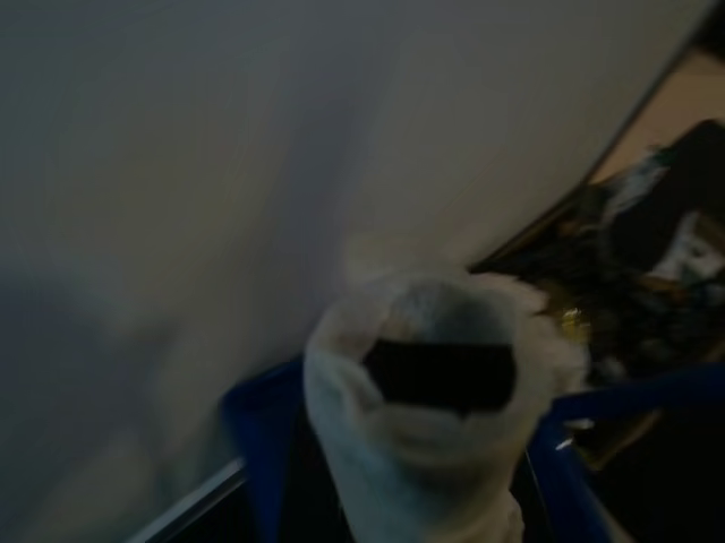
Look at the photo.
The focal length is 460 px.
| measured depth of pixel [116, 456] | 362 mm |
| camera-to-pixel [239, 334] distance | 347 mm |
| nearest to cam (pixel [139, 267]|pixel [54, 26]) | pixel [54, 26] |
